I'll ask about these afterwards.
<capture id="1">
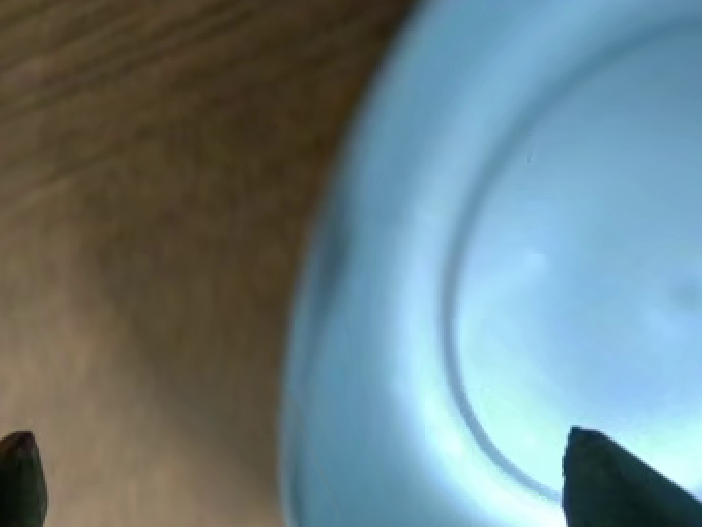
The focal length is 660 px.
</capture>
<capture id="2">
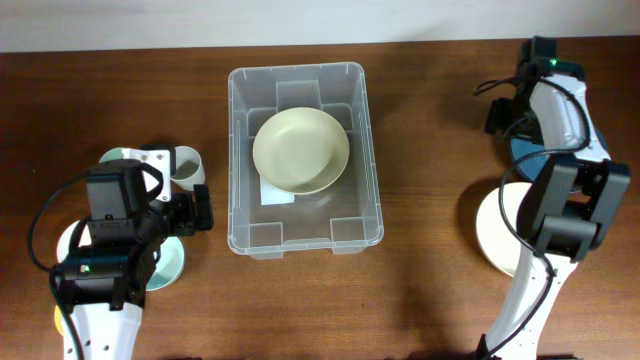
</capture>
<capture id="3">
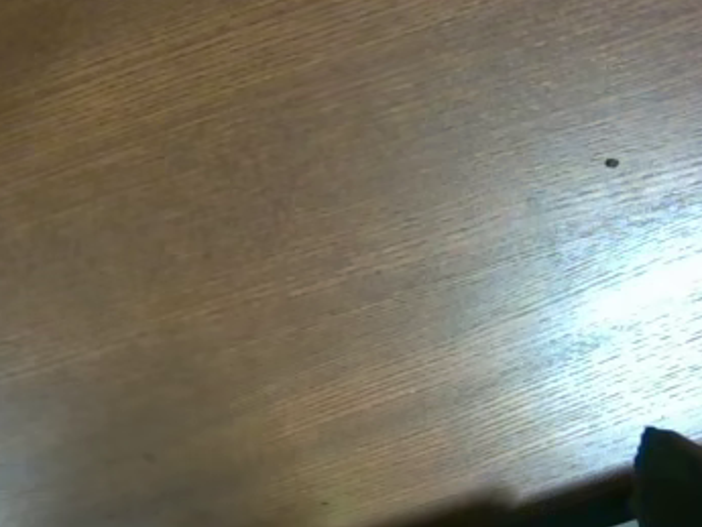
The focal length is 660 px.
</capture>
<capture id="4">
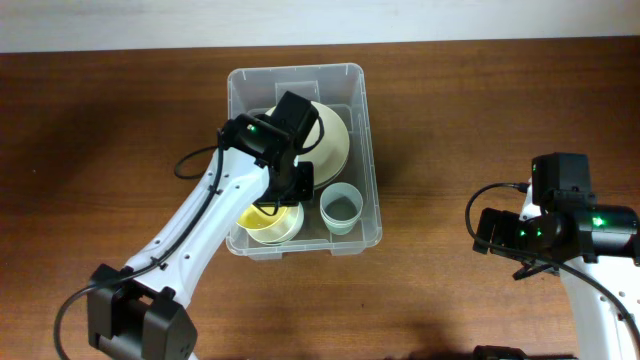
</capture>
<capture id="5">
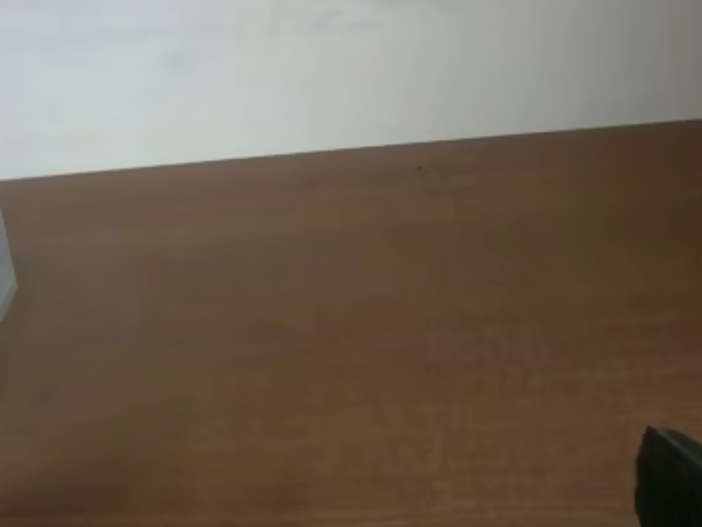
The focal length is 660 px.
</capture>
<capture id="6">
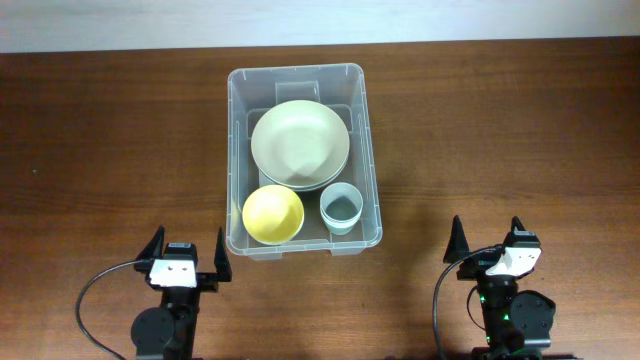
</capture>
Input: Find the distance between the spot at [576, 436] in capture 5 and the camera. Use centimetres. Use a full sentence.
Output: The camera is separated from the spot at [576, 436] in capture 5 by 32.5 cm.
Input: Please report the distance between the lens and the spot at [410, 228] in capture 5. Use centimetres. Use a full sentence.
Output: The depth at the spot at [410, 228] in capture 5 is 49.4 cm.
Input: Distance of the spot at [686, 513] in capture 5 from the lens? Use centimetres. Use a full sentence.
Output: The range from the camera to the spot at [686, 513] in capture 5 is 8.8 cm.
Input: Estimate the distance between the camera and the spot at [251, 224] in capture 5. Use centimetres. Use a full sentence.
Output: Seen from the camera, the spot at [251, 224] in capture 5 lies at a depth of 51.0 cm.
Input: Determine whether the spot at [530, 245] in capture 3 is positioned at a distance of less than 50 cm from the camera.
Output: Yep.
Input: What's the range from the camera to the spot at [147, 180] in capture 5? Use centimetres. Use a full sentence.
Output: Measured from the camera, the spot at [147, 180] in capture 5 is 58.9 cm away.
